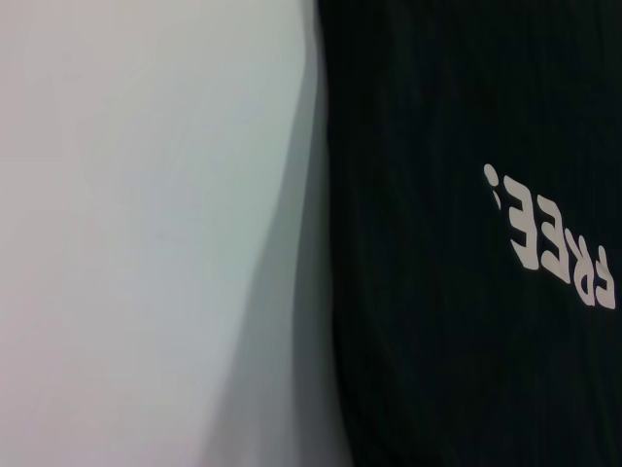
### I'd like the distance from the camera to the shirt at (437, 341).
Approx. 24.9 centimetres

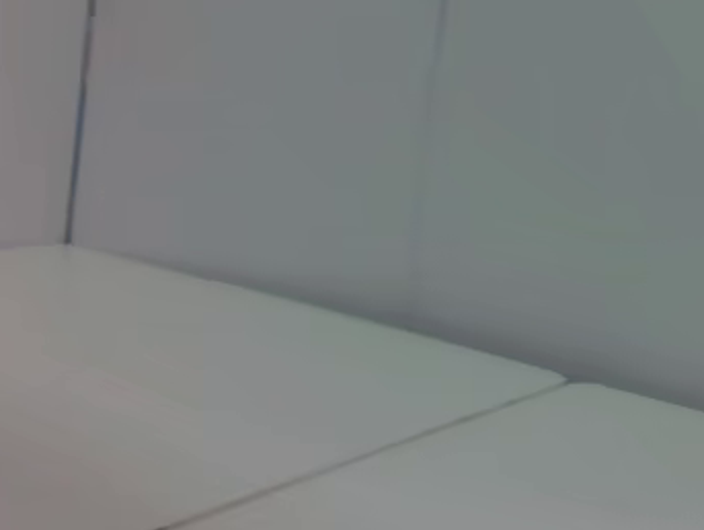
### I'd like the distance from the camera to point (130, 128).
Approx. 116.0 centimetres

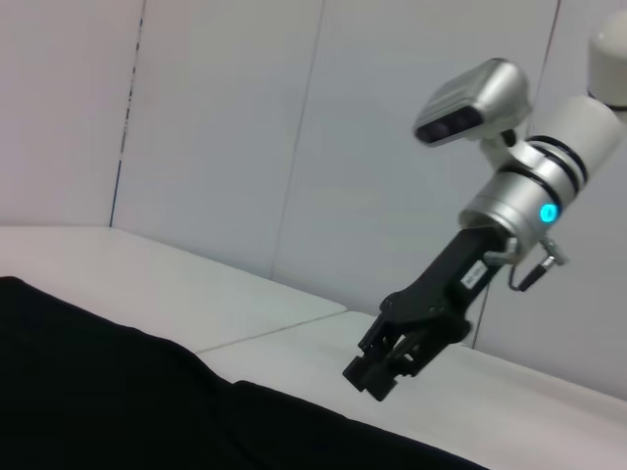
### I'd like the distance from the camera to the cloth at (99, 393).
Approx. 48.2 centimetres

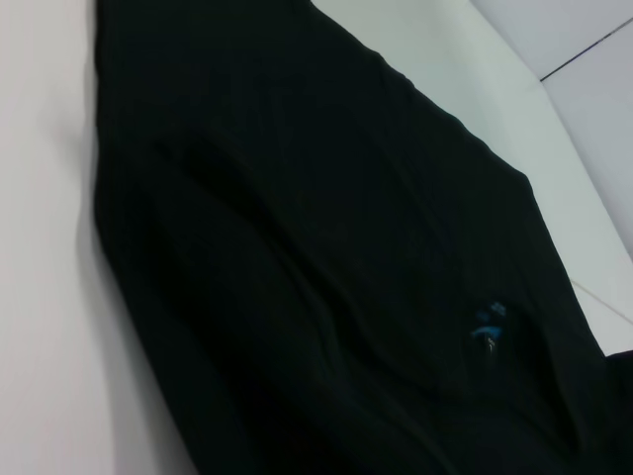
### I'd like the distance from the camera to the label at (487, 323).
Approx. 39.2 centimetres

